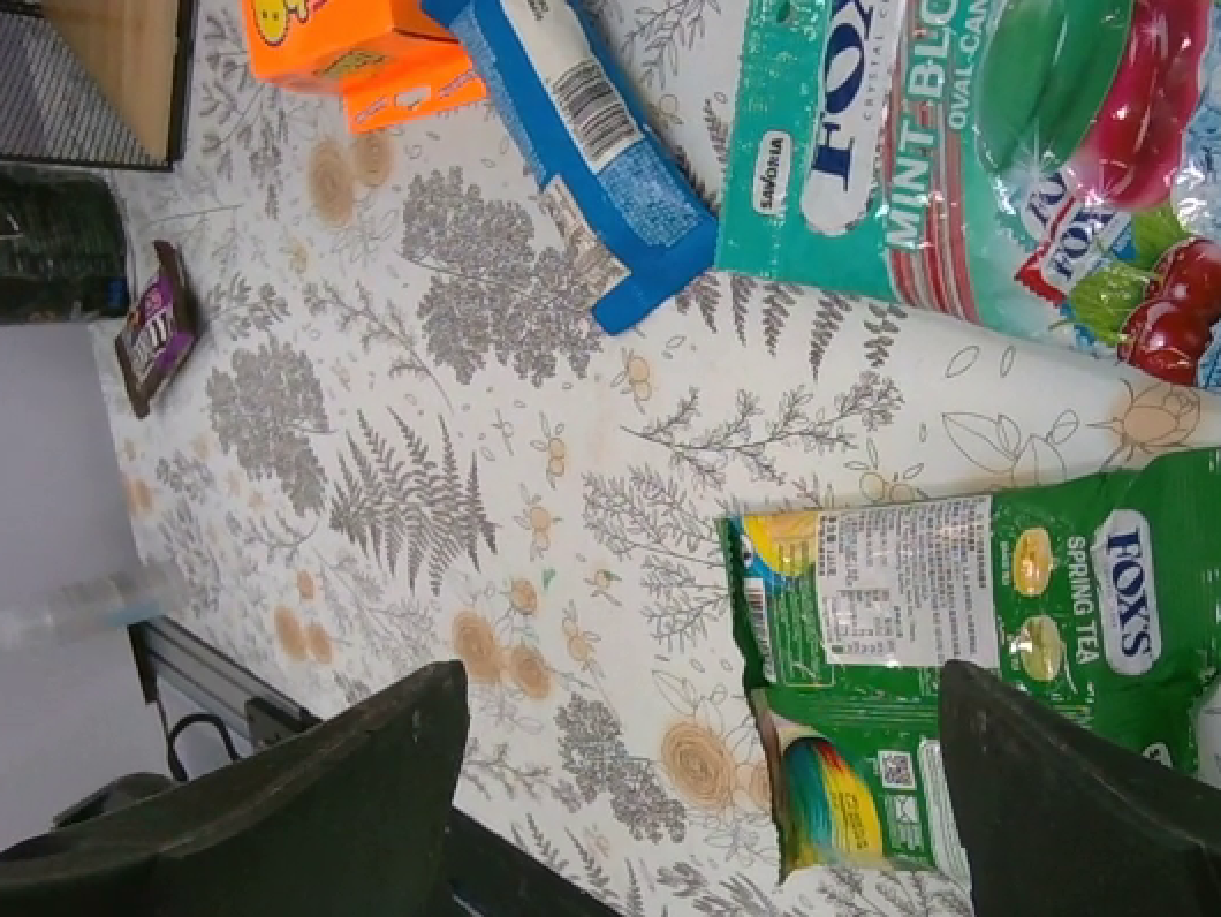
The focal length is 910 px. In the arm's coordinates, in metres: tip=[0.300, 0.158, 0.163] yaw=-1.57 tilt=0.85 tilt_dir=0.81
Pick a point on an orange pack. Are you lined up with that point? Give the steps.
Orange pack: pixel (381, 56)
Spot straight below the gripper: (1017, 511)
Offset right in the picture: about -0.258 m
Offset up in the picture: about 0.141 m
Picture right, in the arm's axes = (cos(yaw), sin(yaw)) = (cos(-1.57), sin(-1.57)) = (0.001, -1.000)
Picture up, in the arm's axes = (-sin(yaw), cos(yaw)) = (1.000, 0.001)
Move = offset right * picture right + offset up * picture up = -0.258 * (0.001, -1.000) + 0.141 * (1.000, 0.001) = (0.141, 0.258) m
Target = tip + move = (0.300, 0.158) + (0.141, 0.258) = (0.441, 0.416) m
Distance to move = sqrt(0.141^2 + 0.258^2) = 0.294 m
Lined up (within 0.02 m)? 0.294 >= 0.02, so no
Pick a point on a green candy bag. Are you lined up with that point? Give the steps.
Green candy bag: pixel (1100, 588)
Spot straight below the gripper: (1017, 511)
Offset right in the picture: about 0.025 m
Offset up in the picture: about -0.016 m
Picture right, in the arm's axes = (cos(yaw), sin(yaw)) = (cos(-1.57), sin(-1.57)) = (0.001, -1.000)
Picture up, in the arm's axes = (-sin(yaw), cos(yaw)) = (1.000, 0.001)
Move = offset right * picture right + offset up * picture up = 0.025 * (0.001, -1.000) + (-0.016) * (1.000, 0.001) = (-0.016, -0.025) m
Target = tip + move = (0.300, 0.158) + (-0.016, -0.025) = (0.284, 0.133) m
Distance to move = sqrt((-0.016)^2 + (-0.025)^2) = 0.030 m
Lined up (within 0.02 m)? 0.030 >= 0.02, so no
